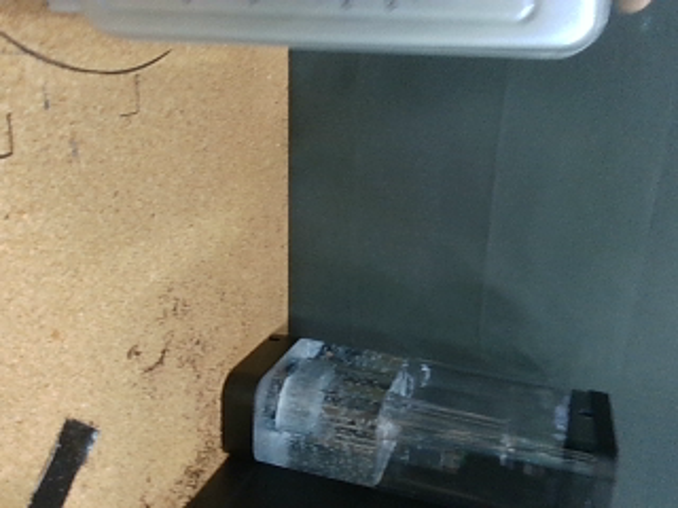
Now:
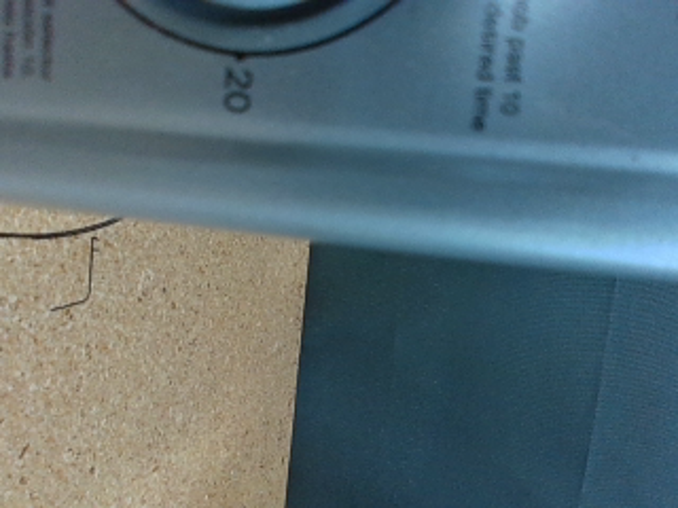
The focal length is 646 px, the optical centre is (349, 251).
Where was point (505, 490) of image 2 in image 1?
[435, 254]
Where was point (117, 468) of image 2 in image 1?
[168, 218]
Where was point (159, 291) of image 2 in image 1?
[179, 111]
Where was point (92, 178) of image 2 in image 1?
[146, 21]
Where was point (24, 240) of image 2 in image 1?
[101, 74]
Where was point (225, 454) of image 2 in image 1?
[237, 229]
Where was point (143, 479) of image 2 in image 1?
[184, 229]
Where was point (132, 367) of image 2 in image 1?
[168, 158]
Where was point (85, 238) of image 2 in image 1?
[132, 74]
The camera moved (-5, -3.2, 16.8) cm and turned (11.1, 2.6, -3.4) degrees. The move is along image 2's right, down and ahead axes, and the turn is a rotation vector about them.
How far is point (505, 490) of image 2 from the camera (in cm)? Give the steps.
In image 1: (435, 254)
Lens distortion: small
Without the rotation = (435, 254) rotated by (-11.1, -2.6, 3.4) degrees = (403, 385)
Disparity in y = 385 - 490 = -105 px
Pixels from centre = 385 - 251 = 134 px
Depth = (focal length · move down - pixels from centre · move ahead) / disparity = (646 · (-3.2) - 134 · 16.8) / (-105) = (-2067.2 - 2251.2) / (-105) = -4318.4 / (-105) = 41.1 cm
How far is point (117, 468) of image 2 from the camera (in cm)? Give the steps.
In image 1: (168, 218)
Lens distortion: small
Without the rotation = (168, 218) rotated by (-11.1, -2.6, 3.4) degrees = (133, 332)
Disparity in y = 332 - 468 = -136 px
Pixels from centre = 332 - 251 = 81 px
Depth = (focal length · move down - pixels from centre · move ahead) / disparity = (646 · (-3.2) - 81 · 16.8) / (-136) = (-2067.2 - 1360.8) / (-136) = -3428 / (-136) = 25.2 cm
